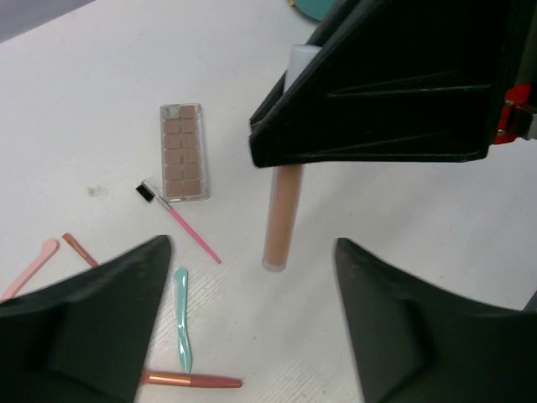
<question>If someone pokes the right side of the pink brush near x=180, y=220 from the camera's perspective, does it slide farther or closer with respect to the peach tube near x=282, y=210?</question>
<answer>farther</answer>
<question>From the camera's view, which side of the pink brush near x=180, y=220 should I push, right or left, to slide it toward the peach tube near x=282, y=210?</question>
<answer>left</answer>
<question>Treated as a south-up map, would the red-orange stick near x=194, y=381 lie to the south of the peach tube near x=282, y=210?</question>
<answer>no</answer>
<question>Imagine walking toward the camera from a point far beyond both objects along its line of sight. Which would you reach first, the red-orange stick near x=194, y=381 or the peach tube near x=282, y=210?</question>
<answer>the red-orange stick</answer>
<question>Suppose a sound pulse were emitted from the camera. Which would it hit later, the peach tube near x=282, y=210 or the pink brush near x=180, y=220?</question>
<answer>the pink brush</answer>
